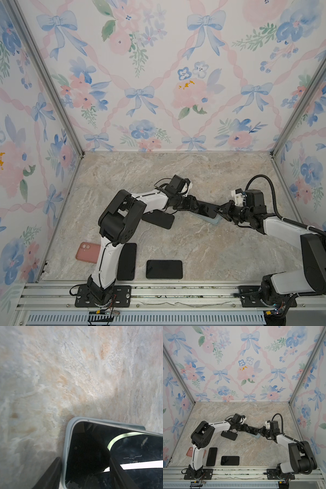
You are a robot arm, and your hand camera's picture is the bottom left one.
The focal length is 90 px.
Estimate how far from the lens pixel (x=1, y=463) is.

Roughly 7.3 cm from the viewpoint.

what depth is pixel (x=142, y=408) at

Depth: 22.1 cm.

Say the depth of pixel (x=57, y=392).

Somewhere near 9.9 cm.

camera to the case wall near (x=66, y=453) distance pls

It's about 9.2 cm away.

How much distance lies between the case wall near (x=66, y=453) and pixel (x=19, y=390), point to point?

About 6.9 cm apart.

